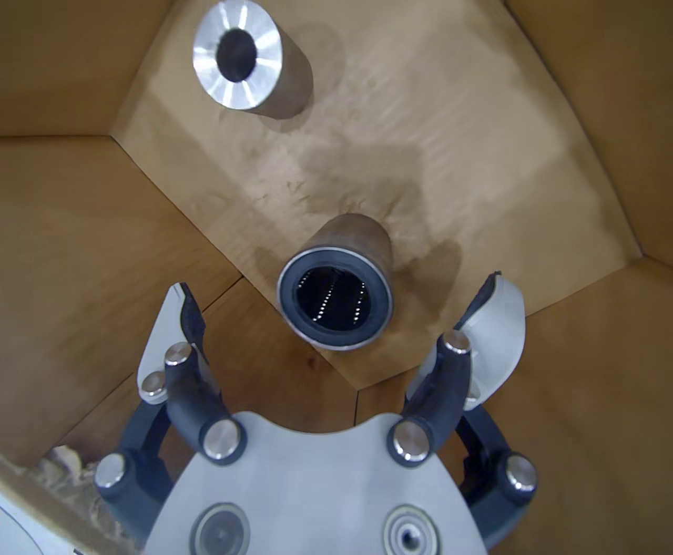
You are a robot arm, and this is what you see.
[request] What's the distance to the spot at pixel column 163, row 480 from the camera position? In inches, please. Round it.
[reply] Around 3 inches.
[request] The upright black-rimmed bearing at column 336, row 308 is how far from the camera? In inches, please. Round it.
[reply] Around 5 inches.
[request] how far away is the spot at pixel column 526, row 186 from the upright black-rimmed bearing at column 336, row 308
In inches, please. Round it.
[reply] Around 5 inches.
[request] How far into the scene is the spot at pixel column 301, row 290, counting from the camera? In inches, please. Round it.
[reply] Around 4 inches.
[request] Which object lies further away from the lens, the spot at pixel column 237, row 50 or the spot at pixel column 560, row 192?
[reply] The spot at pixel column 560, row 192.
